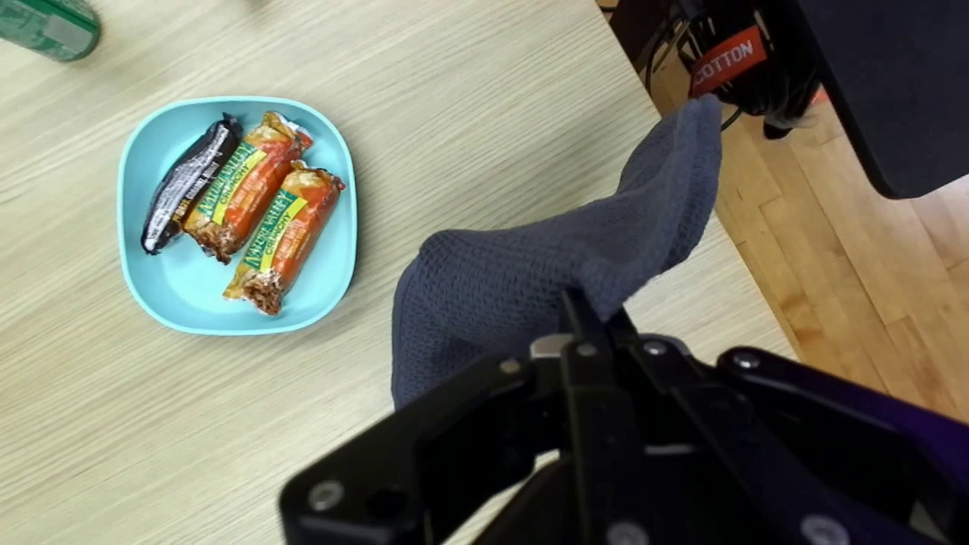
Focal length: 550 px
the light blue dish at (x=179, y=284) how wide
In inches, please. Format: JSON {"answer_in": 7.2}
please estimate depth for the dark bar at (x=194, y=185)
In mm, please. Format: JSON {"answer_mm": 437}
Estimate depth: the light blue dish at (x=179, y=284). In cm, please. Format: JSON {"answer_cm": 45.9}
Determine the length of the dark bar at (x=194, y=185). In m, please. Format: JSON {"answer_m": 0.123}
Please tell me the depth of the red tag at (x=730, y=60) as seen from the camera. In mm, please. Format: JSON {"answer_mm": 480}
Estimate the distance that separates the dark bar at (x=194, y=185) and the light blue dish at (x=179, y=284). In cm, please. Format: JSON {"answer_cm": 8.6}
